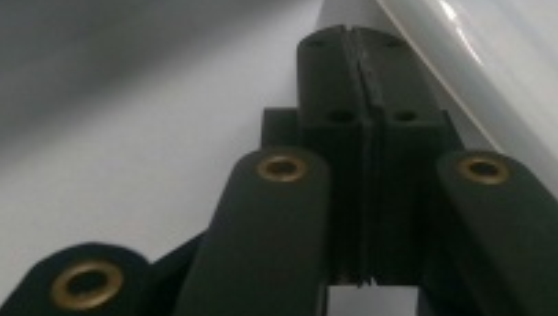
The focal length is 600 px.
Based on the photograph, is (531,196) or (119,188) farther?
(119,188)

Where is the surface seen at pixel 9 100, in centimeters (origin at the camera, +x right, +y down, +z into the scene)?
(-5.9, -1.3, 13.4)

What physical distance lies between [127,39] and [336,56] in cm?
6.4

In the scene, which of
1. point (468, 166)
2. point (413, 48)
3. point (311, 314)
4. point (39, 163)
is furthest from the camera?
point (39, 163)

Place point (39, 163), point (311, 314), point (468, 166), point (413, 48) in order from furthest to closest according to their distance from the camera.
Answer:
point (39, 163)
point (413, 48)
point (468, 166)
point (311, 314)

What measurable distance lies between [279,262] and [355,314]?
71 millimetres

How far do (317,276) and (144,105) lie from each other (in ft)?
0.290

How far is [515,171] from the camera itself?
7.7cm

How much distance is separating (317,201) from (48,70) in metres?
0.091

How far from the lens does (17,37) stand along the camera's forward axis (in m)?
0.140

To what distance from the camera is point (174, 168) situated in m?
0.135

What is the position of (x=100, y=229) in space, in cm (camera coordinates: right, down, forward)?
(-3.7, 1.4, 12.7)

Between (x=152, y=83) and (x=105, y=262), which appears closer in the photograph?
(x=105, y=262)

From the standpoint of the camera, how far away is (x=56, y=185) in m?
0.129

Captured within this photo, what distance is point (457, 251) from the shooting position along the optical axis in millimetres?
71

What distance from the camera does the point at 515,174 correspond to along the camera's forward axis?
7.6cm

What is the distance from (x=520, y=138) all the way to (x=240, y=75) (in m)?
0.074

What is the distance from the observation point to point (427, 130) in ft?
0.272

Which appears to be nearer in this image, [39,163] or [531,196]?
[531,196]

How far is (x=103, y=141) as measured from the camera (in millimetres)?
134

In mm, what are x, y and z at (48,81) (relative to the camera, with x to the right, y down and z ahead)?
(-53, -18, 137)

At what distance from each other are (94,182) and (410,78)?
7.2 centimetres

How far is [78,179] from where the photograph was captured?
13.0 cm
